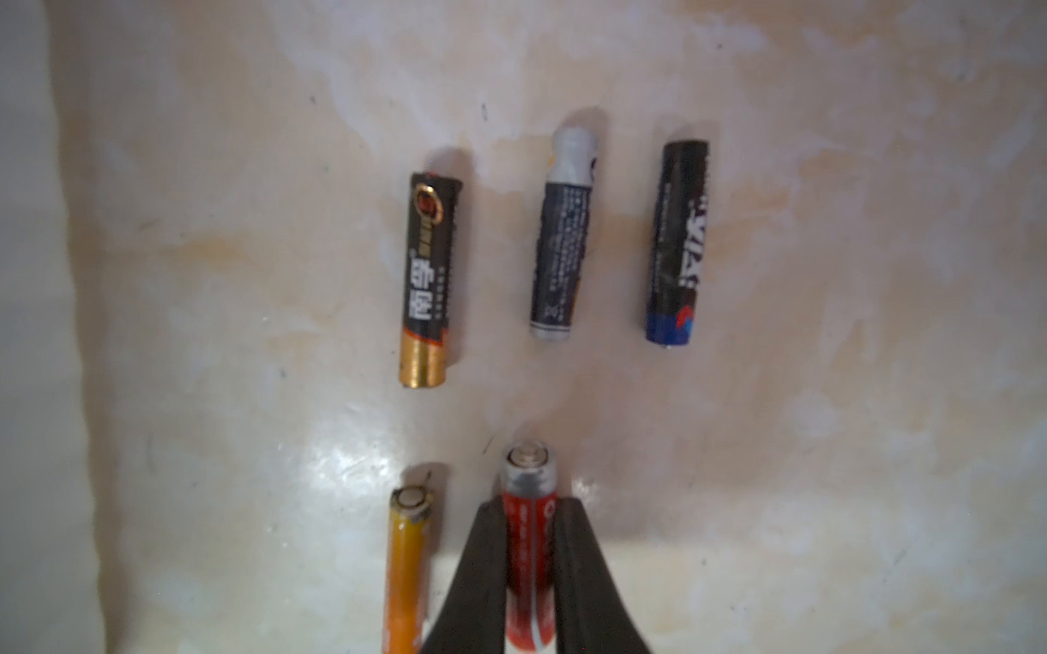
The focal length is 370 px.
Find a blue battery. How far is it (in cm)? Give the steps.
Position in the image: (681, 210)
Opposite edges: (653, 241), (704, 245)
Span in pixels = √((704 - 653)² + (245 - 241)²) = 51 px
Actual span ≈ 1.1 cm
Distance = focal length · actual span / span in pixels = 370 · 1.1 / 51 = 8.0 cm
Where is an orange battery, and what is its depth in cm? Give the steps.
Position in the image: (412, 498)
Opposite edges: (386, 568), (427, 571)
Span in pixels = √((427 - 386)² + (571 - 568)²) = 41 px
Actual span ≈ 1.0 cm
Distance = focal length · actual span / span in pixels = 370 · 1.0 / 41 = 9.0 cm
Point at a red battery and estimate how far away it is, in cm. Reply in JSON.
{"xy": [529, 464], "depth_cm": 9.0}
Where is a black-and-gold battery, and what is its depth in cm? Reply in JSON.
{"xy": [434, 192], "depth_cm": 7.6}
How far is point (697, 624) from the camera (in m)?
0.113
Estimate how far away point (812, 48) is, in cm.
8.5
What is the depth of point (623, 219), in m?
0.089
